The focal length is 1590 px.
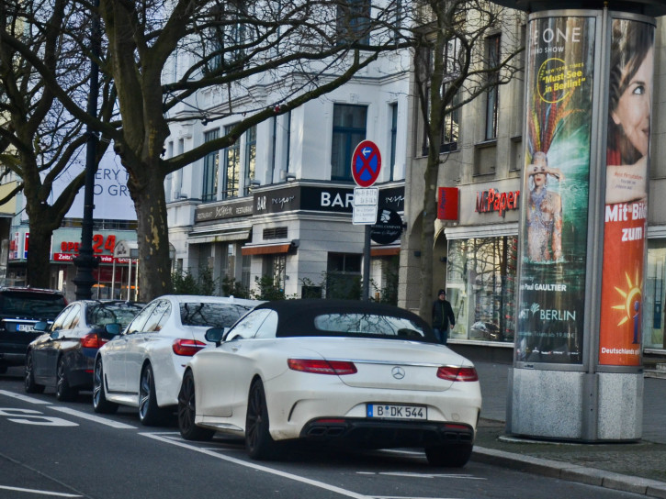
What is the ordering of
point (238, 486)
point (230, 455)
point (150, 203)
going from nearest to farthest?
1. point (238, 486)
2. point (230, 455)
3. point (150, 203)

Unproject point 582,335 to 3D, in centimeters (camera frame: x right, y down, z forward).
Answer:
(250, 86, 1585)

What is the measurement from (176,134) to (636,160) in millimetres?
47281

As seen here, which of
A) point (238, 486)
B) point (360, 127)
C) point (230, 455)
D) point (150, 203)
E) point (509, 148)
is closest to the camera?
point (238, 486)

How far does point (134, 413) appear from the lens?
2037 centimetres

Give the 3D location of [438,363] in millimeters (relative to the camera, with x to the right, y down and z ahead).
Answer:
(893, 967, 13401)

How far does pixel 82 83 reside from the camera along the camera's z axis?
3780 centimetres

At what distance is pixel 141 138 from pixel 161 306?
10.3 m

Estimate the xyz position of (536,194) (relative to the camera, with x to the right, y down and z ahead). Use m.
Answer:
(2.09, -0.56, 16.26)

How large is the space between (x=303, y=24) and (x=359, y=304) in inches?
487

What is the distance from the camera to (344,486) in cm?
1182

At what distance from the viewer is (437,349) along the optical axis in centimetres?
1375

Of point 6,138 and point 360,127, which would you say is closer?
point 6,138

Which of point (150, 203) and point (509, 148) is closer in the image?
point (150, 203)

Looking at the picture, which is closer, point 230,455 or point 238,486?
point 238,486

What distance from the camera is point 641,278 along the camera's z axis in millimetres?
16018

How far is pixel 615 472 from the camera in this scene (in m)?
13.2

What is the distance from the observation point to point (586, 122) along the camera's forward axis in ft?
52.2

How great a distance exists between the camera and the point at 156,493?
10715 millimetres

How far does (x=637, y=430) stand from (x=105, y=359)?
6920mm

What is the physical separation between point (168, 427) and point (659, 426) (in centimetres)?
584

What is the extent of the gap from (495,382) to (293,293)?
775 inches

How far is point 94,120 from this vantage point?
28.2m
